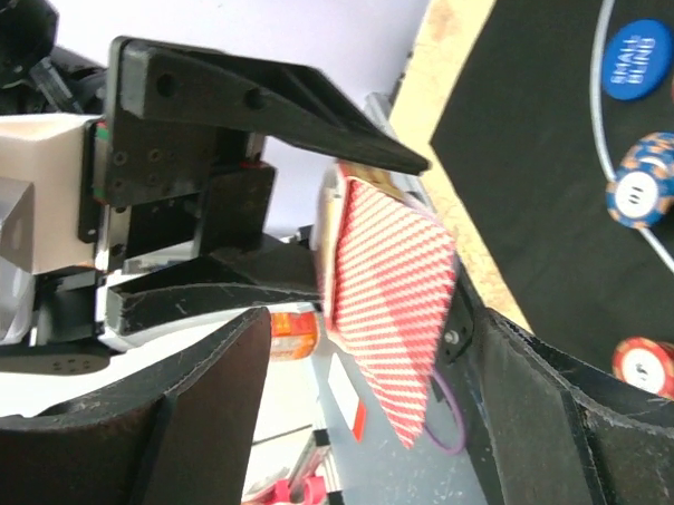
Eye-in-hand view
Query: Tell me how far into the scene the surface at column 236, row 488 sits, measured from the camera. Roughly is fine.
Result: 11 cm
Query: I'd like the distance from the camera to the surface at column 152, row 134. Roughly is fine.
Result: 19 cm
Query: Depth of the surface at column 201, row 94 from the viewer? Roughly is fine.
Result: 17 cm
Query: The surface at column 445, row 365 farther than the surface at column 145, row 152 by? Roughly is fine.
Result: 31 cm
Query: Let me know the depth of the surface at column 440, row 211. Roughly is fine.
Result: 52 cm
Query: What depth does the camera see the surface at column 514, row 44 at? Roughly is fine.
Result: 41 cm
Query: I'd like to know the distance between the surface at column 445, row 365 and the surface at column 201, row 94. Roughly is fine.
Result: 40 cm
